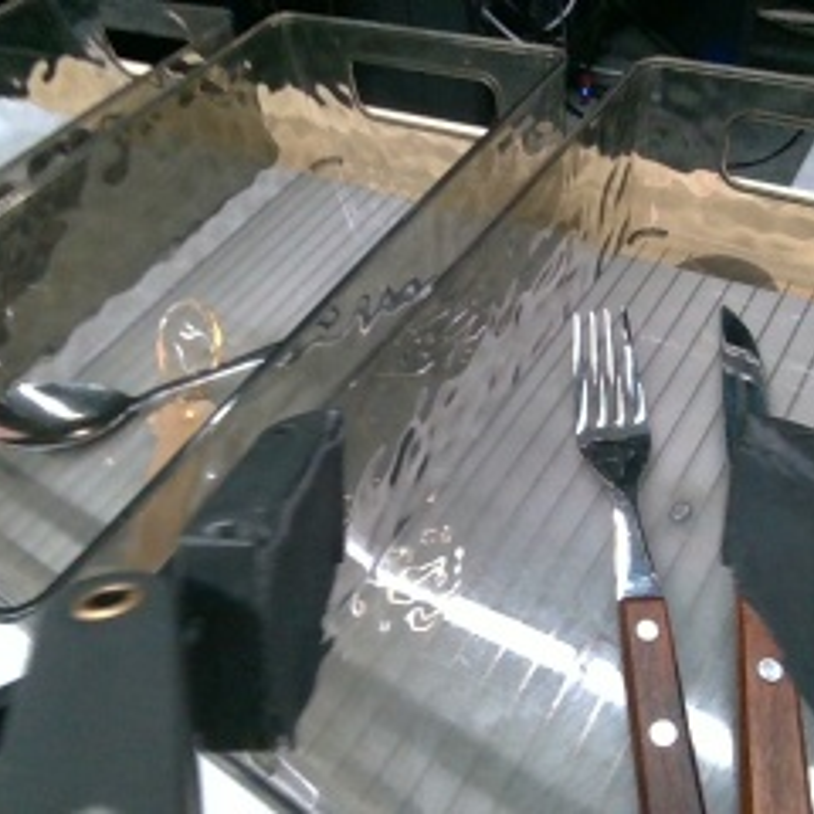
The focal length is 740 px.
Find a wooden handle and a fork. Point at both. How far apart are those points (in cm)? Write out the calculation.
Wooden handle: pixel (666, 771), depth: about 18.0 cm
Fork: pixel (612, 415), depth: about 25.6 cm
Gap in the image plane: about 8.6 cm
Depth gap = 25.6 - 18.0 = 7.6 cm
Distance = sqrt(gap in the image plane^2 + depth gap^2) = sqrt(8.6^2 + 7.6^2) = 11.5 cm
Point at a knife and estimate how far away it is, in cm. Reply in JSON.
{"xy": [771, 734], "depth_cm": 18.0}
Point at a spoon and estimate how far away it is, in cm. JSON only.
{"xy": [59, 415], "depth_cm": 27.8}
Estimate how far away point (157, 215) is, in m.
0.324
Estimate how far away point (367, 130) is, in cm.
36.3
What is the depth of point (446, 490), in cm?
24.6
